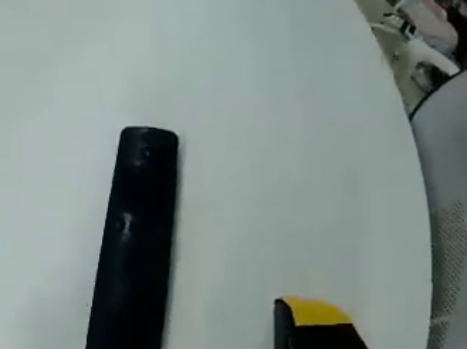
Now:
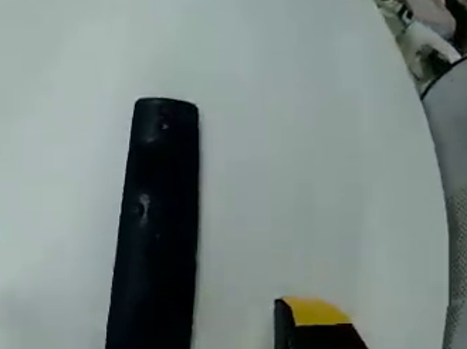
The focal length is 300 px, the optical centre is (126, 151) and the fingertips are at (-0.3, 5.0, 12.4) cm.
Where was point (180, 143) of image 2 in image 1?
[160, 168]
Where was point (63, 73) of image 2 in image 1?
[60, 97]
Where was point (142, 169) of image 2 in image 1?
[125, 189]
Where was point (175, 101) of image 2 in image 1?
[157, 130]
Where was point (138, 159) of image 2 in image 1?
[123, 179]
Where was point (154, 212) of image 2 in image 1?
[134, 227]
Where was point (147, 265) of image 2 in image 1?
[125, 273]
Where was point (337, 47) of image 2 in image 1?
[324, 69]
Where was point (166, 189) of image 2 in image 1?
[146, 208]
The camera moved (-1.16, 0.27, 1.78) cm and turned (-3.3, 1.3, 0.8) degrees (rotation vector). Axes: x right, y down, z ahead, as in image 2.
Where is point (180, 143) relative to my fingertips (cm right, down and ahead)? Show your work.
In image 1: (160, 168)
Lens distortion: small
Corrected for the turn = (160, 168) rotated by (3.3, -1.3, -0.8) degrees = (153, 150)
Parallax in x = 153 - 180 = -27 px
Pixels from centre = 153 - 126 = 27 px
Depth = (focal length · move right - pixels from centre · move ahead) / parallax = (300 · (-1.16) - 27 · 1.78) / (-27) = (-348 - 48.06) / (-27) = -396.06 / (-27) = 14.7 cm
Right of the camera = (x - centre x) · depth / focal length = (180 - 126) · 14.7 / 300 = 2.6 cm
Down from the camera = (y - centre y) · depth / focal length = (143 - 151) · 14.7 / 300 = -0.4 cm
From the fingertips = (right, down, depth) - fingertips = (2.6, -0.4, 14.7) - (-0.3, 5.0, 12.4) = (2.9, -5.4, 2.3) cm
Between the fingers? no
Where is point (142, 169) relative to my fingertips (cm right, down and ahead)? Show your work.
In image 1: (125, 189)
Lens distortion: small
Corrected for the turn = (125, 189) rotated by (3.3, -1.3, -0.8) degrees = (119, 172)
Parallax in x = 119 - 142 = -23 px
Pixels from centre = 119 - 126 = -7 px
Depth = (focal length · move right - pixels from centre · move ahead) / parallax = (300 · (-1.16) - (-7) · 1.78) / (-23) = (-348 - (-12.46)) / (-23) = -335.54 / (-23) = 14.6 cm
Right of the camera = (x - centre x) · depth / focal length = (142 - 126) · 14.6 / 300 = 0.8 cm
Down from the camera = (y - centre y) · depth / focal length = (169 - 151) · 14.6 / 300 = 0.9 cm
From the fingertips = (right, down, depth) - fingertips = (0.8, 0.9, 14.6) - (-0.3, 5.0, 12.4) = (1.1, -4.1, 2.2) cm
Between the fingers? no
